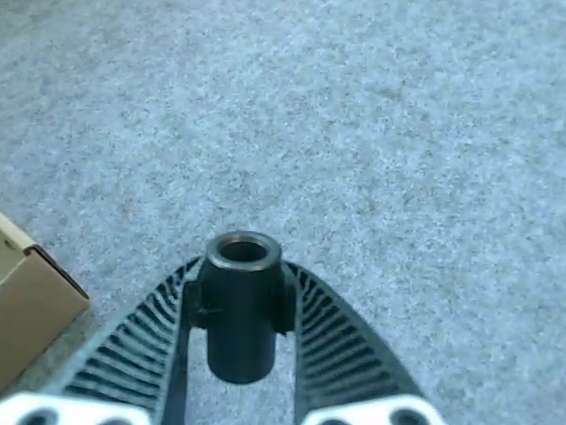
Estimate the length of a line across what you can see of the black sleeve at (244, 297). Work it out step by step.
True size ≈ 4.1 cm
Opposite edges: (244, 231), (244, 384)
Size in pixels = 384 − 231 = 153 px
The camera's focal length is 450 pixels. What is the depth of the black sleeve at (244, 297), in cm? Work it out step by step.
Depth = focal length × true size / size in pixels = 450 × 4.1 / 153 = 12.1 cm
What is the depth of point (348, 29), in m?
0.302
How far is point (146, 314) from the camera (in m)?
0.100
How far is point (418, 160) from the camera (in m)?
0.233
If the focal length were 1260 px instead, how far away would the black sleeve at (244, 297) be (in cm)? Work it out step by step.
Depth = focal length × true size / size in pixels = 1260 × 4.1 / 153 = 33.8 cm
